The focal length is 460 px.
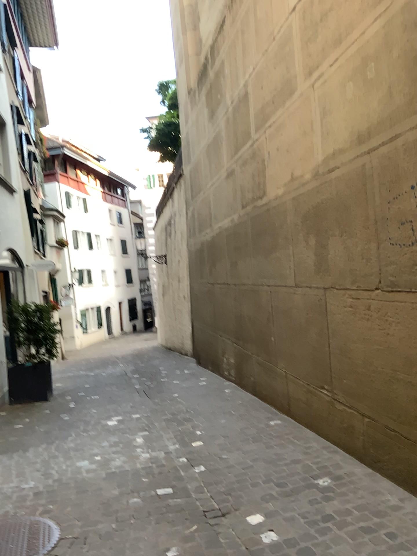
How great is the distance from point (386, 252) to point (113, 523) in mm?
2401

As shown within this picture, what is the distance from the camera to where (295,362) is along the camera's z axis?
14.9ft

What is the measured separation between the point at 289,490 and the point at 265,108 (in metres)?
3.66

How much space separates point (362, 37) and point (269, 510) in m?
3.02

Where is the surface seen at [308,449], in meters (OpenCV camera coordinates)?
(0.82, 1.45, 3.76)

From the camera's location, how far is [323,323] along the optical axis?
386 centimetres

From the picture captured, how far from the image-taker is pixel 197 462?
378 cm

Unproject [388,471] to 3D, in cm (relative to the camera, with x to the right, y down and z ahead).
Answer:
(119, 130, 302)

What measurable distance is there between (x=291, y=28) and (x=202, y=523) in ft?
12.9

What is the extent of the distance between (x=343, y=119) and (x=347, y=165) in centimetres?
32

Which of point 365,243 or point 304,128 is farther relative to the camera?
point 304,128

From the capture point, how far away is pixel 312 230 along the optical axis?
155 inches

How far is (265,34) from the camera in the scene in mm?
4719

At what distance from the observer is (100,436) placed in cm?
471

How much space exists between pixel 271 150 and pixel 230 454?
2975 millimetres

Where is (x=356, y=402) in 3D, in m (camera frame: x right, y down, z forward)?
(1.09, 0.96, 3.39)

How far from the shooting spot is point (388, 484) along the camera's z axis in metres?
2.94

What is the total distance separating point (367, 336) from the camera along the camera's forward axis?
3184 millimetres

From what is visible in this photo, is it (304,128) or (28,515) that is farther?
(304,128)

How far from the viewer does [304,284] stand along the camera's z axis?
420cm
